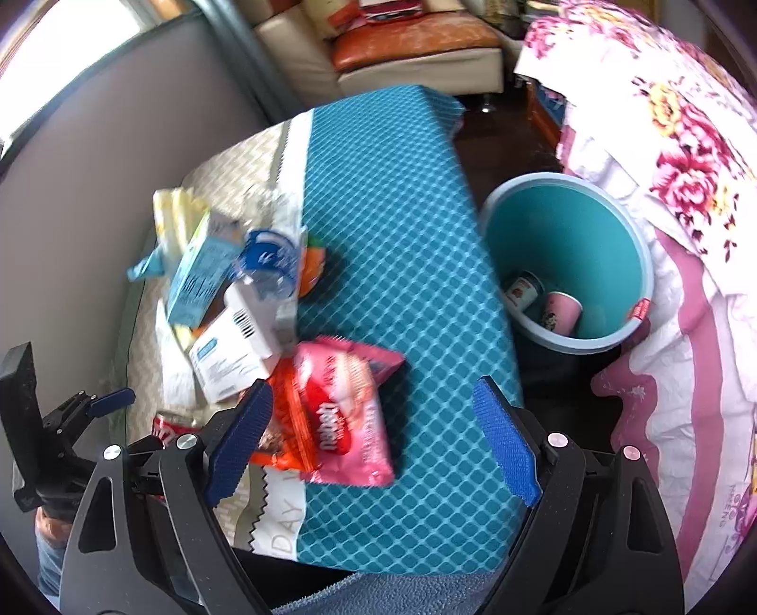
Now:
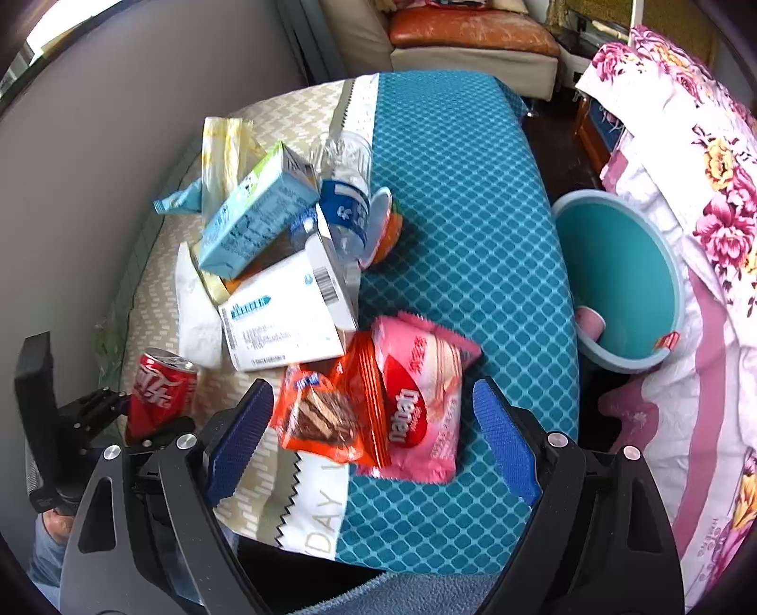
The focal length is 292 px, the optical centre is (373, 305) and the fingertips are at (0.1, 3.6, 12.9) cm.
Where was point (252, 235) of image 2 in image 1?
[199, 290]
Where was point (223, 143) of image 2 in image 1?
[171, 212]
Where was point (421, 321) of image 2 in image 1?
[339, 341]
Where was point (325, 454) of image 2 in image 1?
[267, 463]
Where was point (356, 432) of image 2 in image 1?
[284, 443]
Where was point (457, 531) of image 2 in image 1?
[404, 532]
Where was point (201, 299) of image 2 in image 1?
[174, 347]
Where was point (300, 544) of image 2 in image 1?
[267, 547]
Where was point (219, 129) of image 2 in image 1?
[166, 200]
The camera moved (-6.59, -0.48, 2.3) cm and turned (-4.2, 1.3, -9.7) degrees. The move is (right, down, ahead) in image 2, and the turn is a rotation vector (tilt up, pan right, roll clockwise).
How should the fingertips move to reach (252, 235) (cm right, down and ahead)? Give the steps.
Same point in image 1: (199, 290)
Lens distortion: too large to triangulate
Depth by eye ≈ 20.7 cm
Right of the camera ≈ -9.4 cm
Down from the camera ≈ -5.4 cm
Offset = (right, down, depth) - fingertips = (-9.4, -5.4, 20.7) - (0.1, 3.6, 12.9) = (-9.5, -9.0, 7.8) cm
Would closing now pinch that exact spot? no
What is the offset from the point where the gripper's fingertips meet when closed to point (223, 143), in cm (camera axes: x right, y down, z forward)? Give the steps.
Same point in image 1: (171, 212)
Lens distortion: too large to triangulate
Depth by eye ≈ 21.5 cm
Right of the camera ≈ -14.0 cm
Down from the camera ≈ -15.1 cm
Offset = (right, down, depth) - fingertips = (-14.0, -15.1, 21.5) - (0.1, 3.6, 12.9) = (-14.1, -18.7, 8.6) cm
Would closing now pinch that exact spot? no
